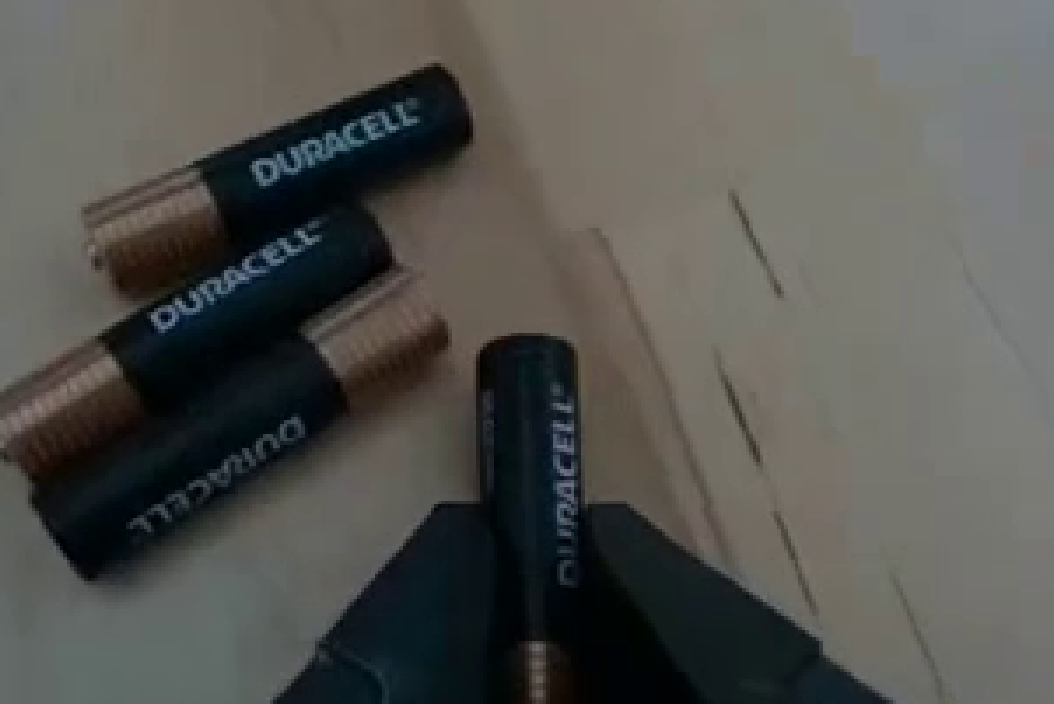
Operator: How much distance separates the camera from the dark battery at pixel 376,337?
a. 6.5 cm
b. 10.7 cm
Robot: b
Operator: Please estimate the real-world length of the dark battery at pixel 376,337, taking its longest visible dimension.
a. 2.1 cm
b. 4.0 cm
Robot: b
